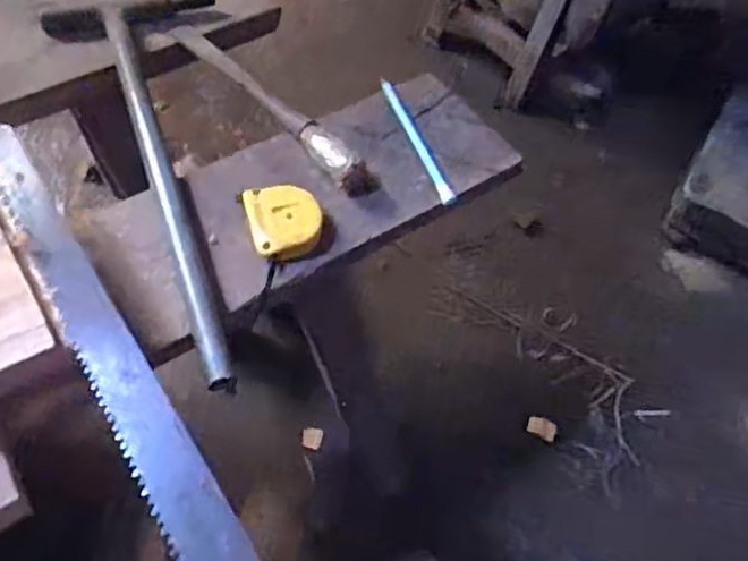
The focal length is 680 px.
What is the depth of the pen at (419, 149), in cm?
59.6
